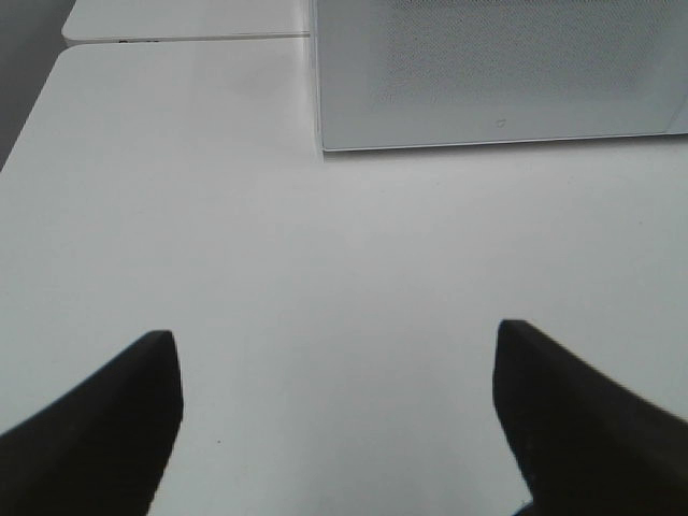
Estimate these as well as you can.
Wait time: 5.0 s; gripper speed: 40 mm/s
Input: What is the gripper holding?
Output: Nothing
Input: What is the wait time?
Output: The wait time is 5.0 s.
Input: How far away does the point at <240, 272> sit from the point where this was shot? [centimeters]
Output: 44.6 cm
Input: Need depth of the spot near <495, 70> from the camera. [centimeters]
Output: 47.2 cm
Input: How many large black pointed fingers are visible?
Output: Two fingers
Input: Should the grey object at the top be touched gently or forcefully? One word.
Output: Gently
Input: What's the z-distance of the point at <468, 493> from the camera? [centimeters]
Output: 33.2 cm
